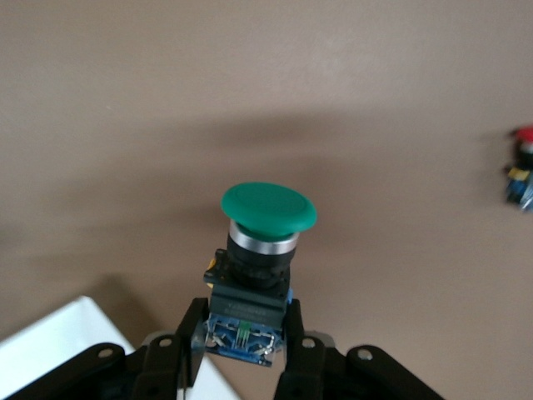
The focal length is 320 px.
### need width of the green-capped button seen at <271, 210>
3.7 centimetres

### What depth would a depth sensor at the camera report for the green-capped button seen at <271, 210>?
12.6 centimetres

